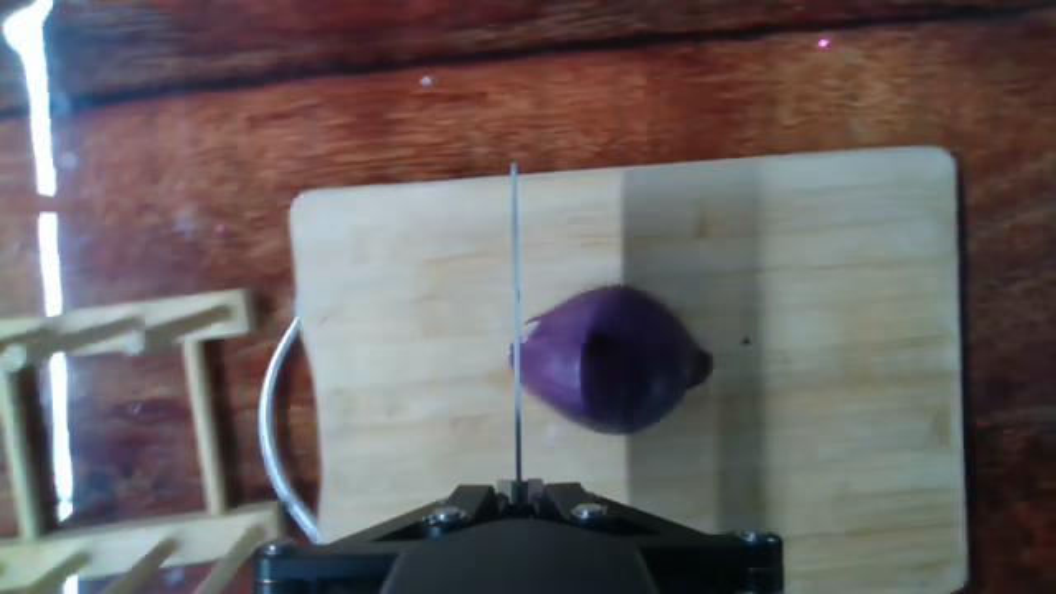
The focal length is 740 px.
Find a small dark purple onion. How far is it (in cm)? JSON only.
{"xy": [614, 362], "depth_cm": 34.7}
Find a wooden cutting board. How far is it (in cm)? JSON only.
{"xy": [794, 248], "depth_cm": 37.8}
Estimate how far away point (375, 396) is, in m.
0.373
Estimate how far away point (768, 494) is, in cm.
38.5
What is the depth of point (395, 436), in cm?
37.5
